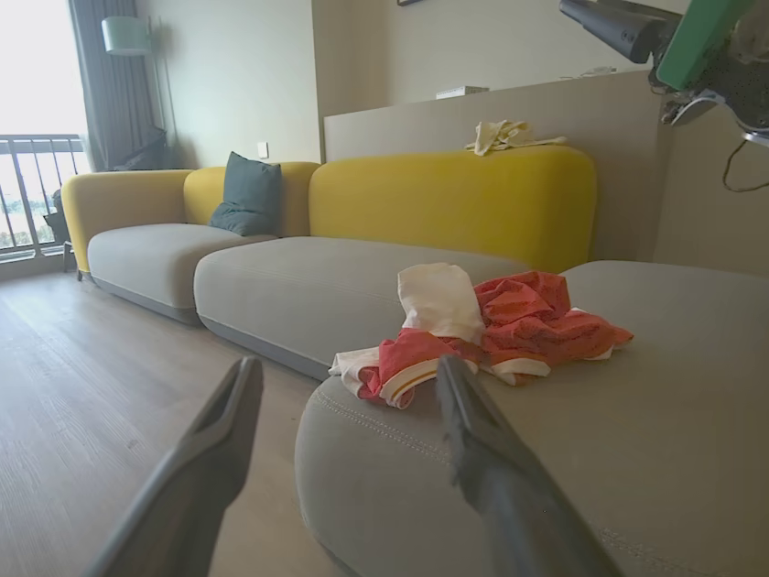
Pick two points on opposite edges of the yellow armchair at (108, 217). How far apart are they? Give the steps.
Actual size: about 58.5 cm
Edge pixels: (68, 226), (183, 203)
Apparent size = sqrt((183 - 68)^2 + (226 - 203)^2) = 117 px
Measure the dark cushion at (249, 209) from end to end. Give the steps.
Actual size: about 30.3 cm
Edge pixels: (242, 235), (262, 163)
Apparent size = sqrt((262 - 242)^2 + (235 - 163)^2) = 75 px
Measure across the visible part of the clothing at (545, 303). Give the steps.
Actual size: about 12.4 cm
Edge pixels: (536, 271), (563, 362)
Apparent size = sqrt((563 - 536)^2 + (362 - 271)^2) = 95 px
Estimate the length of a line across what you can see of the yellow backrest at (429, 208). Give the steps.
Actual size: about 101.4 cm
Edge pixels: (309, 208), (594, 208)
Apparent size = 594 - 309 = 285 px
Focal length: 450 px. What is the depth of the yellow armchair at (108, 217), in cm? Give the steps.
Depth = focal length * actual size / apparent size = 450 * 58.5 / 117 = 225.0 cm
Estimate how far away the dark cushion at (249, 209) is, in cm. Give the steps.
Depth = focal length * actual size / apparent size = 450 * 30.3 / 75 = 181.8 cm
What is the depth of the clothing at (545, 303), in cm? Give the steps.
Depth = focal length * actual size / apparent size = 450 * 12.4 / 95 = 58.7 cm
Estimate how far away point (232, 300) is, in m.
1.42
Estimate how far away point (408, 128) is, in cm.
165.1
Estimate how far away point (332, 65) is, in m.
1.93
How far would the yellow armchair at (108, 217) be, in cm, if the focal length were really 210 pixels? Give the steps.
Depth = focal length * actual size / apparent size = 210 * 58.5 / 117 = 105.0 cm
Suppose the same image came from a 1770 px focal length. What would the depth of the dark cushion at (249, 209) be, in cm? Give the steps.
Depth = focal length * actual size / apparent size = 1770 * 30.3 / 75 = 715.1 cm
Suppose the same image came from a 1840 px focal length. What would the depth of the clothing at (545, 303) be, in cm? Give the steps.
Depth = focal length * actual size / apparent size = 1840 * 12.4 / 95 = 240.2 cm
